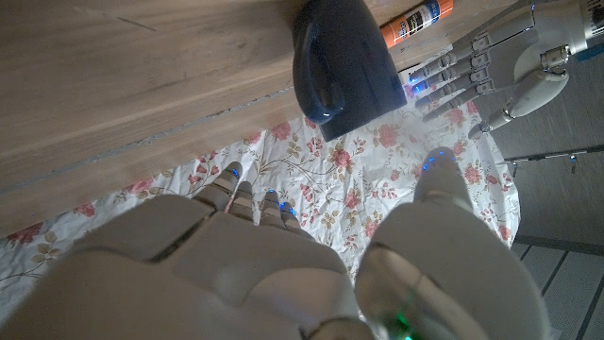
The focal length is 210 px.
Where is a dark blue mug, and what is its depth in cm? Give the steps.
Location: (346, 83)
Edge pixels: (293, 81), (384, 43)
Size in the image = sqrt((384 - 293)^2 + (81 - 43)^2) = 99 px
True size ≈ 7.7 cm
Depth = focal length * true size / size in the image = 210 * 7.7 / 99 = 16.3 cm
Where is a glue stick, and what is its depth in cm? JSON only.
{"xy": [406, 25], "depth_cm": 28.4}
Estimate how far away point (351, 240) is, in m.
0.673
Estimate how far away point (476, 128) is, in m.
0.364
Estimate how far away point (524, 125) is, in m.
1.488
